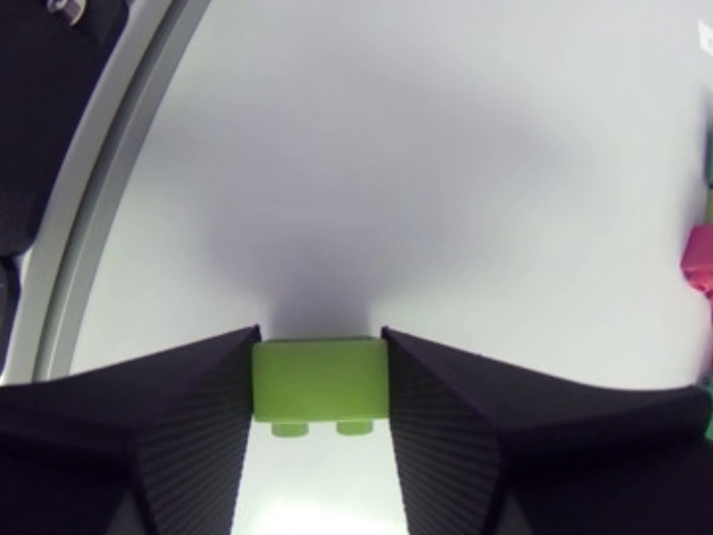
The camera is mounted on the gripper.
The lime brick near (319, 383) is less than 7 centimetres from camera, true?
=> No
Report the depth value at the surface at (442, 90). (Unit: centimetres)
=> About 14.3 centimetres
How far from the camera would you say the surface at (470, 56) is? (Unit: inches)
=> About 5.7 inches
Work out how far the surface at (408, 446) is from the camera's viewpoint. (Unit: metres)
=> About 0.084 metres
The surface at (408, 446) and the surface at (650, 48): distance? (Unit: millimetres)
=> About 186 millimetres
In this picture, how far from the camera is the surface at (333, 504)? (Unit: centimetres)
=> About 13.7 centimetres
